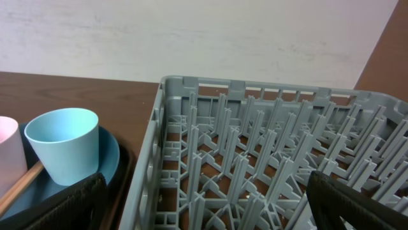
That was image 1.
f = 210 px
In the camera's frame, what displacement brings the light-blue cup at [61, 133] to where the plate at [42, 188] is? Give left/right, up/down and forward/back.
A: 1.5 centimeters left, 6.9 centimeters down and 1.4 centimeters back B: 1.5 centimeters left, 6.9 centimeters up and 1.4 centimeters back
A
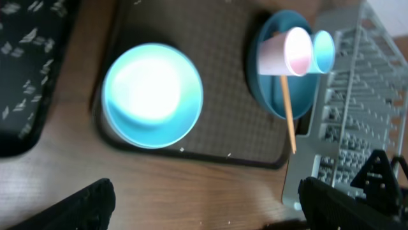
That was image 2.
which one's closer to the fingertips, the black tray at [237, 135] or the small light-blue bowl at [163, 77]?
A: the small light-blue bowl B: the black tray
A
